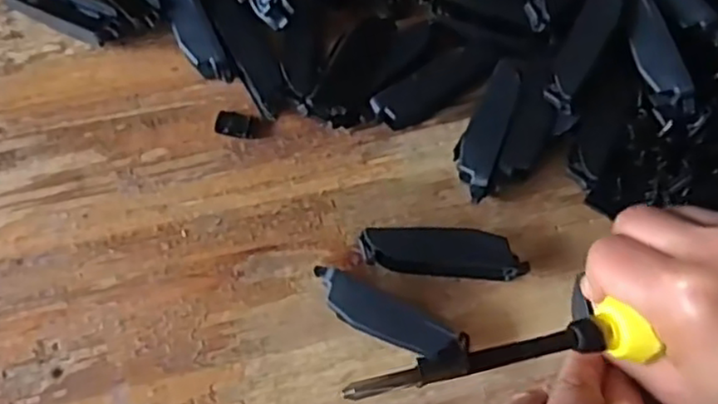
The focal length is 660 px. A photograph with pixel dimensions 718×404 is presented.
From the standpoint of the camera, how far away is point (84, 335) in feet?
0.966

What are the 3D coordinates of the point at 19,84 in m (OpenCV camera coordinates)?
(-0.174, -0.060, 0.341)

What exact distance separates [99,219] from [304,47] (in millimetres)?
132

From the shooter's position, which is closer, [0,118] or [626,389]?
[626,389]

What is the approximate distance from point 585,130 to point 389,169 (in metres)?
0.097

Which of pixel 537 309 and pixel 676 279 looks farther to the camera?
pixel 537 309

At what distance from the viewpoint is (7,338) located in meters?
0.293

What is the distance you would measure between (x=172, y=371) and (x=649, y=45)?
26.8 cm

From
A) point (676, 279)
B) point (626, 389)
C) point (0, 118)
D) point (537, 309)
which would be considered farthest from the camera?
point (0, 118)

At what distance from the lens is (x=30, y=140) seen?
330 mm

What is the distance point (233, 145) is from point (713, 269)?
21.9 cm

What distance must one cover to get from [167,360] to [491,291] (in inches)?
5.86

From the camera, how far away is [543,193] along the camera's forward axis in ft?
1.065

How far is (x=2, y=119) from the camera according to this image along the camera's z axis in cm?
33.4

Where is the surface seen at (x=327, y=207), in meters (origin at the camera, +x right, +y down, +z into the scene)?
(-0.015, 0.003, 0.320)

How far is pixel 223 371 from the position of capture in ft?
0.950

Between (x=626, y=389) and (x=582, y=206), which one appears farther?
(x=582, y=206)

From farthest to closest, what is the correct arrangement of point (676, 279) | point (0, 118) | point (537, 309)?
point (0, 118) > point (537, 309) > point (676, 279)

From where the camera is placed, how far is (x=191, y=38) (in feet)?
1.099

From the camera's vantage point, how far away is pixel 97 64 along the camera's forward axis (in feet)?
1.137

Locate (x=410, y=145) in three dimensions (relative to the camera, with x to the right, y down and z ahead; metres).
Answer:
(0.026, -0.028, 0.335)

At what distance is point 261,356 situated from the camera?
0.293 metres

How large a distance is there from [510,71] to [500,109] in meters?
0.021
